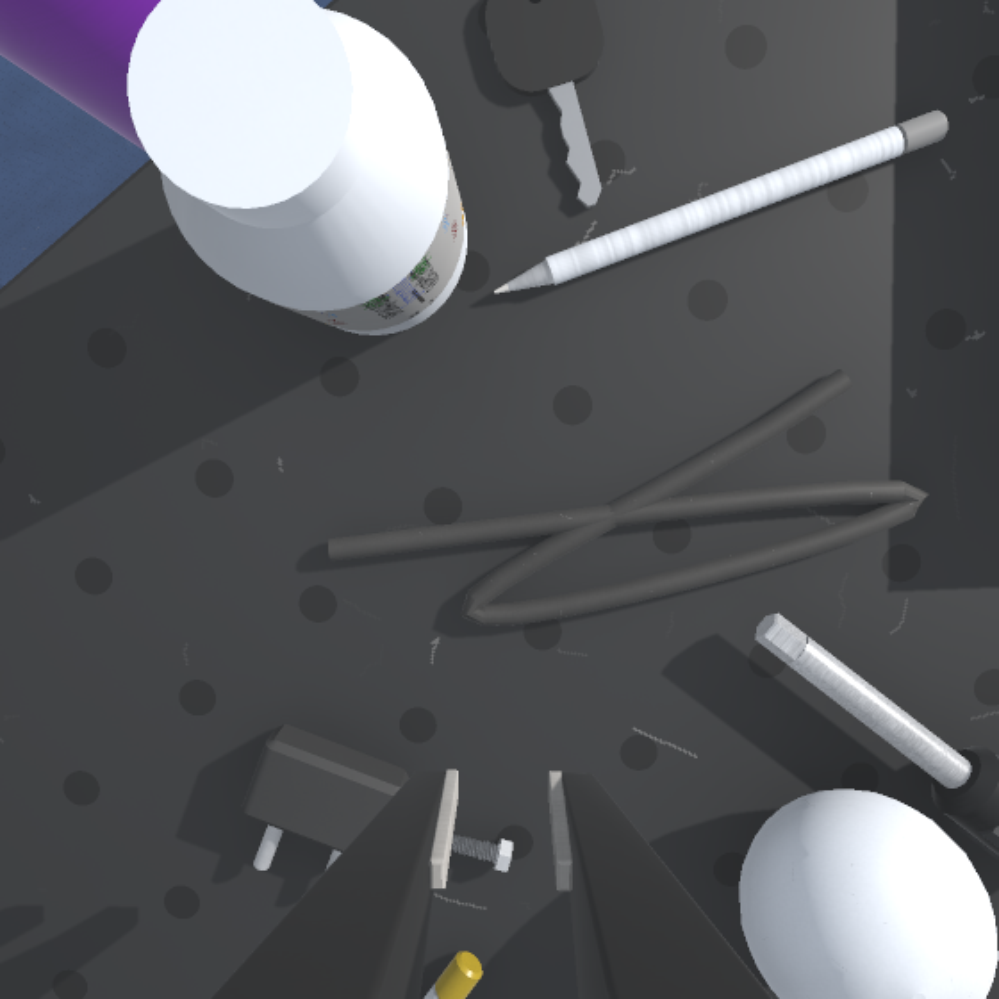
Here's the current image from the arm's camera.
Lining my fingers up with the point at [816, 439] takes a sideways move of 81 millimetres to the right.
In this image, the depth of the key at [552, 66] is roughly 196 millimetres.
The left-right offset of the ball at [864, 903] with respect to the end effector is 77 millimetres to the right.
